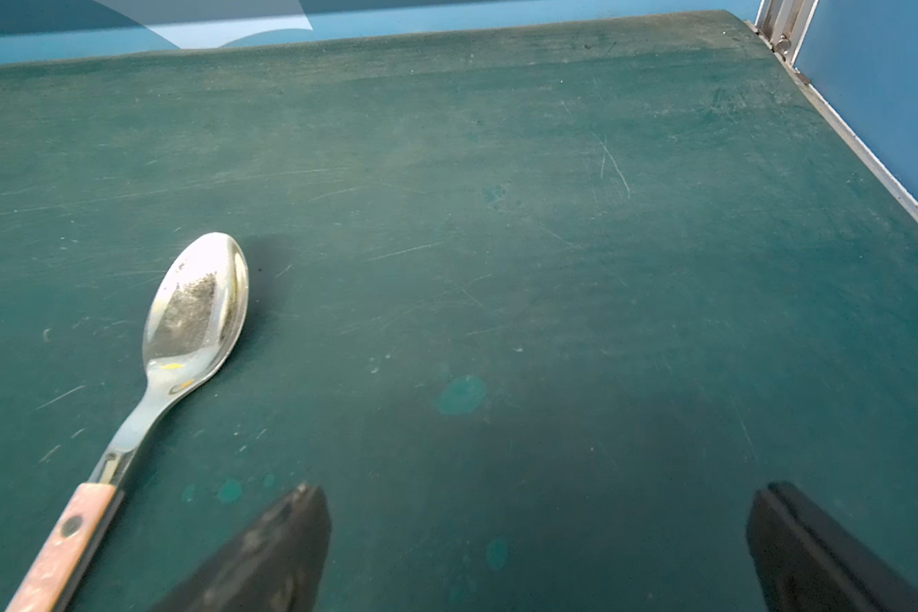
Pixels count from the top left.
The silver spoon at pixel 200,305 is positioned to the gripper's left.
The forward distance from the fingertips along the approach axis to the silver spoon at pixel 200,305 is 112 mm.
